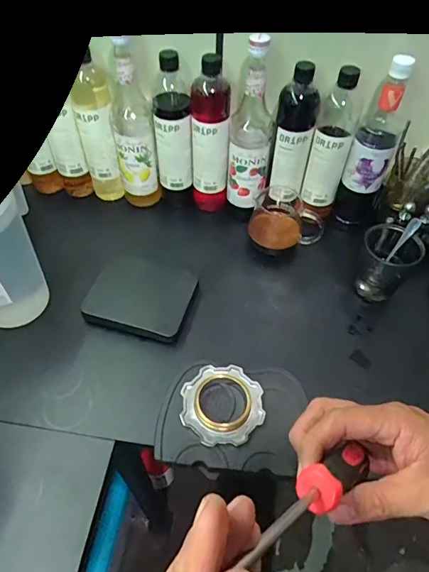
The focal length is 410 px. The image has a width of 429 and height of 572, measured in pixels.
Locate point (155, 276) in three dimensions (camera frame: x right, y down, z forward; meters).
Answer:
(-0.097, -0.016, 0.677)

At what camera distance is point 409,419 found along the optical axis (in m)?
0.278

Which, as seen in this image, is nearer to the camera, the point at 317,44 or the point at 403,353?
the point at 317,44

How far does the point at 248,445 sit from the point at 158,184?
0.483m

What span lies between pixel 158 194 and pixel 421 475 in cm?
64.6

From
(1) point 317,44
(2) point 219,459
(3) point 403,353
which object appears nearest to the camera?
(2) point 219,459

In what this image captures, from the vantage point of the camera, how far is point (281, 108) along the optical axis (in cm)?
63.2

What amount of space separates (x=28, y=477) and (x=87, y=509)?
9.0 cm

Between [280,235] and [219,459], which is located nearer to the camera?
[219,459]

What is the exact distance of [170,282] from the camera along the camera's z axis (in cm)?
67.0

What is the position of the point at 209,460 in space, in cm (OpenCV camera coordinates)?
(-0.6, 22.2, 52.4)

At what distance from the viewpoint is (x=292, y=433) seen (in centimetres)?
30.4

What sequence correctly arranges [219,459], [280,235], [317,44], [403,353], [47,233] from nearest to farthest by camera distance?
1. [219,459]
2. [317,44]
3. [403,353]
4. [280,235]
5. [47,233]

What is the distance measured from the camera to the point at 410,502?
0.823 feet

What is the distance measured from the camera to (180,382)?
0.580 meters

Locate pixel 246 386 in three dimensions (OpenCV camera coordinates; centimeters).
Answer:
(4.4, 14.0, 57.6)

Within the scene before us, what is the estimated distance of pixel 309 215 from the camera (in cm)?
68.2

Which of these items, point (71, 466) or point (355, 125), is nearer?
point (71, 466)

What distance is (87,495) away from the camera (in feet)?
1.689

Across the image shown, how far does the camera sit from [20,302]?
0.621 m

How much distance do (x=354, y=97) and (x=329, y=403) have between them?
1.539 feet

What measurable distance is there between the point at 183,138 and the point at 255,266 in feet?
0.807
